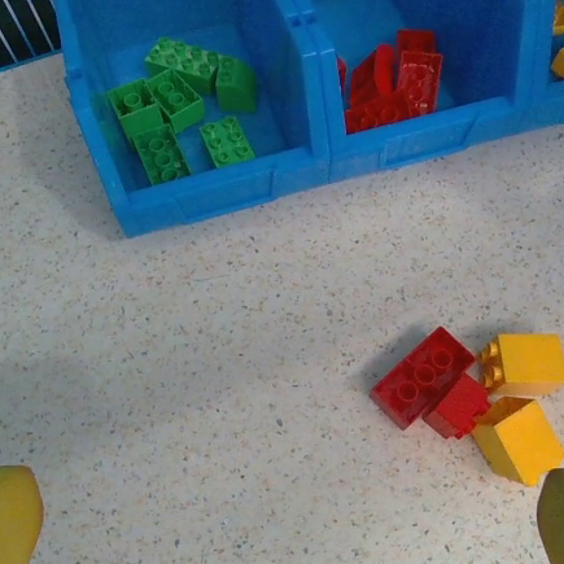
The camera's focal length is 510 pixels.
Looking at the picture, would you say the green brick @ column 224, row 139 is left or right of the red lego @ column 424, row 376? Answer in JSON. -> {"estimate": "left"}
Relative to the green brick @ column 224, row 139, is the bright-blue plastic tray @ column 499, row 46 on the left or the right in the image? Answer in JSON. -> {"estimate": "right"}
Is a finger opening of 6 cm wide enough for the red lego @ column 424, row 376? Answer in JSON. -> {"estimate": true}
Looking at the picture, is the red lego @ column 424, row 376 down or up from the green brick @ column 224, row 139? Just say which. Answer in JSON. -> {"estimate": "down"}
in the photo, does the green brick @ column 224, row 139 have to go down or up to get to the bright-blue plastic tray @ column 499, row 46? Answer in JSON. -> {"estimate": "up"}
